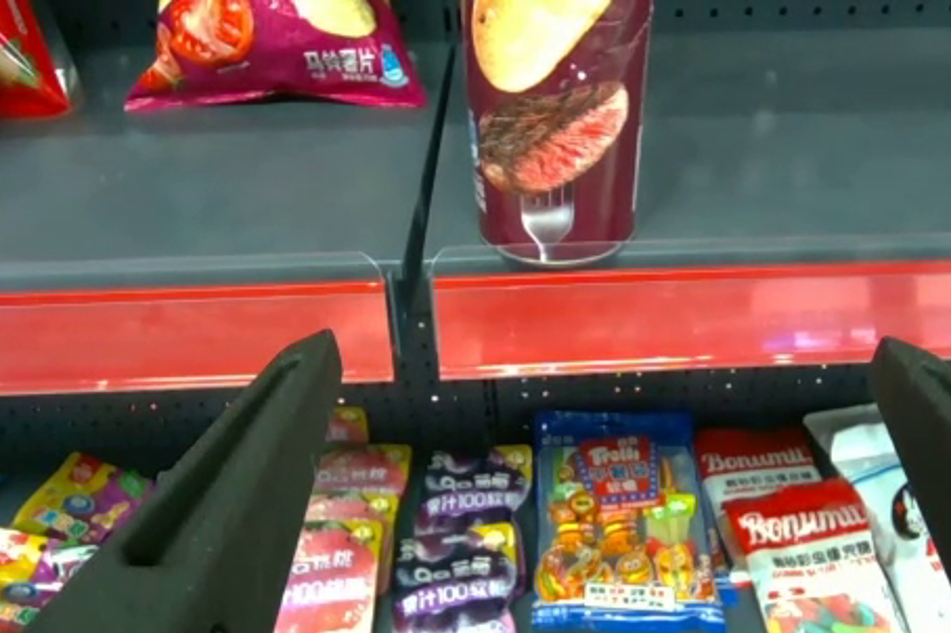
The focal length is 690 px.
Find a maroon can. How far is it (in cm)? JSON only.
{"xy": [556, 51], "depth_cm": 21.4}
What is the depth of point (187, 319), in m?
0.267
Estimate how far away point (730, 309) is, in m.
0.272
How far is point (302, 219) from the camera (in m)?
0.296
